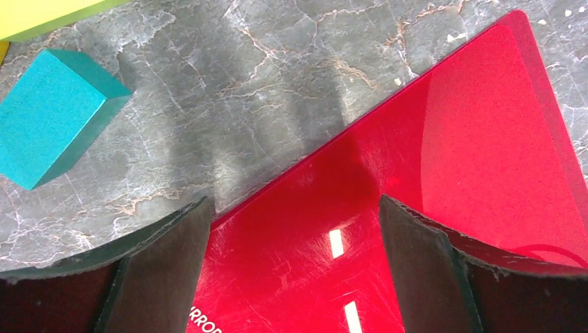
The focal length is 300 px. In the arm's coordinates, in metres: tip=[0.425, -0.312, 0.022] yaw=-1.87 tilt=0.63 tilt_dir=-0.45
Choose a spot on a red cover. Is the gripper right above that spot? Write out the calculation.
Red cover: pixel (460, 147)
Going straight down, the gripper lands at: (293, 199)
Gap right in the picture: about 0.089 m
Gap up in the picture: about 0.026 m
Picture right, in the arm's axes = (cos(yaw), sin(yaw)) = (cos(-1.87), sin(-1.87)) = (-0.295, -0.956)
Picture up, in the arm's axes = (-sin(yaw), cos(yaw)) = (0.956, -0.295)
Move = gap right * picture right + gap up * picture up = 0.089 * (-0.295, -0.956) + 0.026 * (0.956, -0.295) = (-0.001, -0.093) m
Target = tip + move = (0.425, -0.312) + (-0.001, -0.093) = (0.424, -0.405) m
Distance to move = sqrt((-0.001)^2 + (-0.093)^2) = 0.093 m
Lined up (within 0.02 m)? 0.093 >= 0.02, so no
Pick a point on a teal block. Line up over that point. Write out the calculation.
Teal block: pixel (66, 98)
Going straight down, the gripper lands at: (293, 199)
Gap right in the picture: about -0.085 m
Gap up in the picture: about 0.052 m
Picture right, in the arm's axes = (cos(yaw), sin(yaw)) = (cos(-1.87), sin(-1.87)) = (-0.295, -0.956)
Picture up, in the arm's axes = (-sin(yaw), cos(yaw)) = (0.956, -0.295)
Move = gap right * picture right + gap up * picture up = -0.085 * (-0.295, -0.956) + 0.052 * (0.956, -0.295) = (0.075, 0.066) m
Target = tip + move = (0.425, -0.312) + (0.075, 0.066) = (0.500, -0.246) m
Distance to move = sqrt(0.075^2 + 0.066^2) = 0.100 m
Lined up before the move (within 0.02 m)? 0.100 >= 0.02, so no
